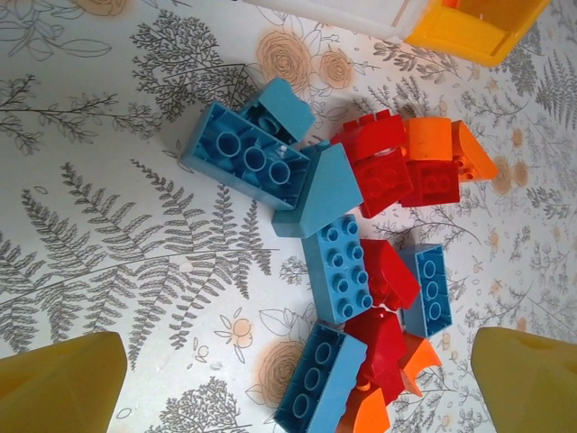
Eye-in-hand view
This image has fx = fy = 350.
Prompt: Can you tell how far the point at (535, 389) is from the camera in centimeters?
Response: 7.1 centimetres

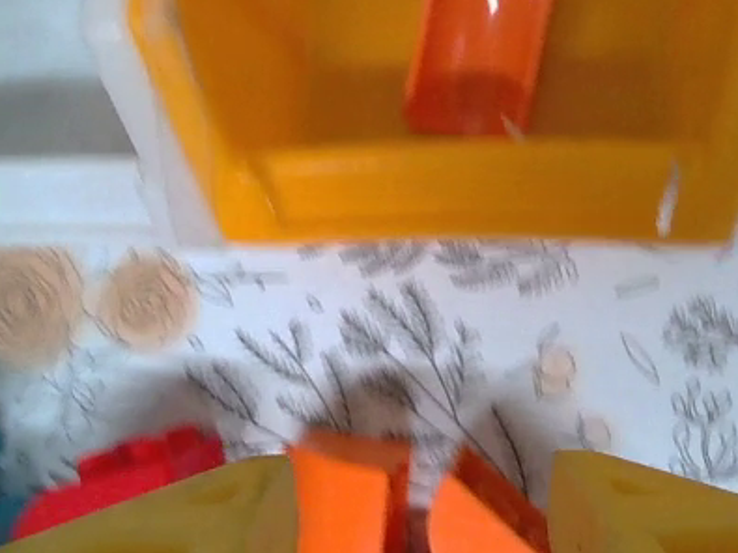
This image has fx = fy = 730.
Prompt: Can you tell how far the point at (56, 77) is from the camera in centimeters?
Response: 22.9 centimetres

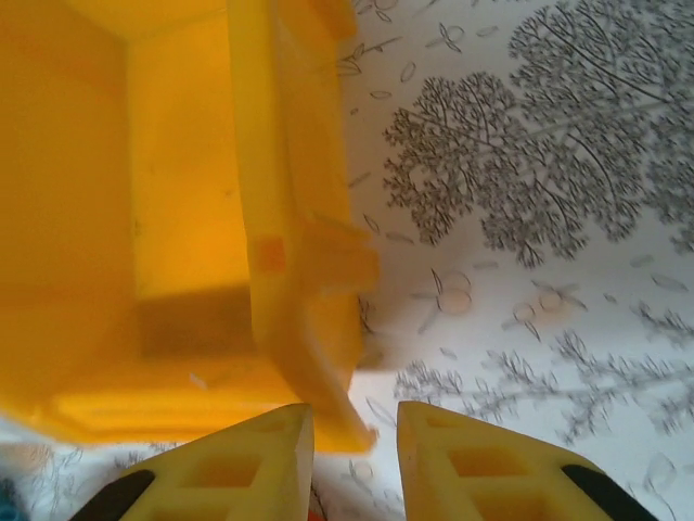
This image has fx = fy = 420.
Prompt: Can you tell how far the point at (532, 121) is from the camera in centimeters?
Response: 13.9 centimetres

